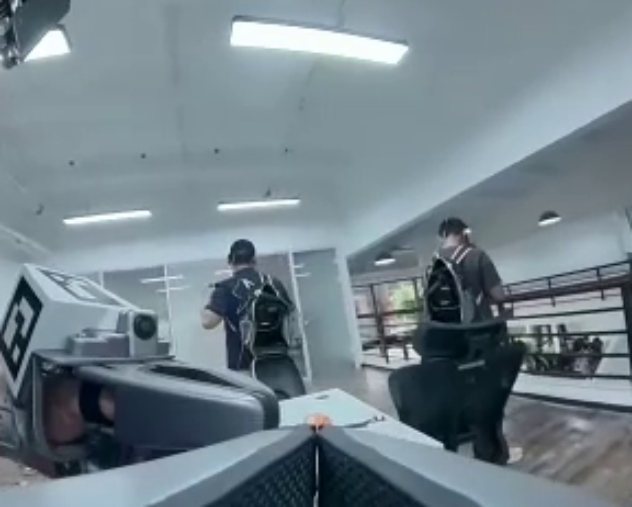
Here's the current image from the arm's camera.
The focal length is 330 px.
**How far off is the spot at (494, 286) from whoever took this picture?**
Close to 185.1 cm.

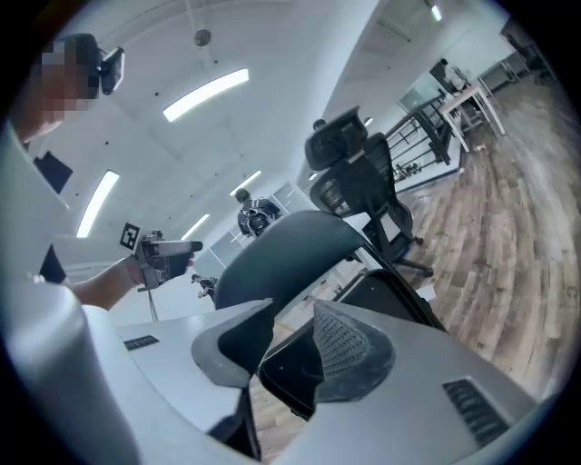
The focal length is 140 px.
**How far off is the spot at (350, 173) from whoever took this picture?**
Close to 56.0 cm.

